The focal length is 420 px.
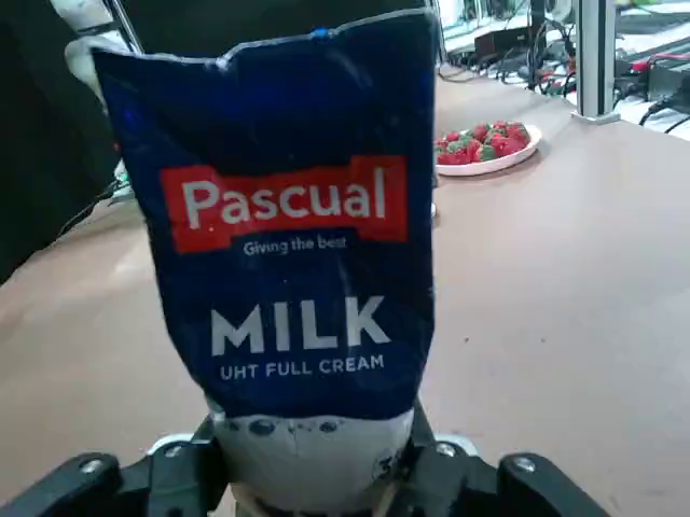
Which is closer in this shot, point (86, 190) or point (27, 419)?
point (27, 419)

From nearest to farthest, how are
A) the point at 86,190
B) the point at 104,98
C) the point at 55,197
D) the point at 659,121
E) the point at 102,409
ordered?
the point at 104,98 → the point at 102,409 → the point at 659,121 → the point at 55,197 → the point at 86,190

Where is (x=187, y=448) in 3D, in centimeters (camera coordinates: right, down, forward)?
(-4.1, 4.9, 10.7)

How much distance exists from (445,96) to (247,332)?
1177 millimetres

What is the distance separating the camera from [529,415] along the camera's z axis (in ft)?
0.864

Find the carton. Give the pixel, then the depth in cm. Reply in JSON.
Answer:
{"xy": [307, 248], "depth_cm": 8.7}

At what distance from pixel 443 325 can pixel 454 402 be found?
8.2 centimetres

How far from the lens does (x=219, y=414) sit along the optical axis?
102 mm

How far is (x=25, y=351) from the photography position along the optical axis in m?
0.537

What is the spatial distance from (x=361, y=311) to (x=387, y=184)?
28mm

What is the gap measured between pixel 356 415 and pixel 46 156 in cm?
121.5

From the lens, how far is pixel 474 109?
93.0cm

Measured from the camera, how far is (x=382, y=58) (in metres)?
0.074

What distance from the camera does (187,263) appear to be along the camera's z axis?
0.285 feet

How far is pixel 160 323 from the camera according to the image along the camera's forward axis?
1.645ft

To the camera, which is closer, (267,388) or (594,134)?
(267,388)

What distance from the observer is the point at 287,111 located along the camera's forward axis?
0.254 feet

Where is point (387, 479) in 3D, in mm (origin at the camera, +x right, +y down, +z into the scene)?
(11, 58, 109)
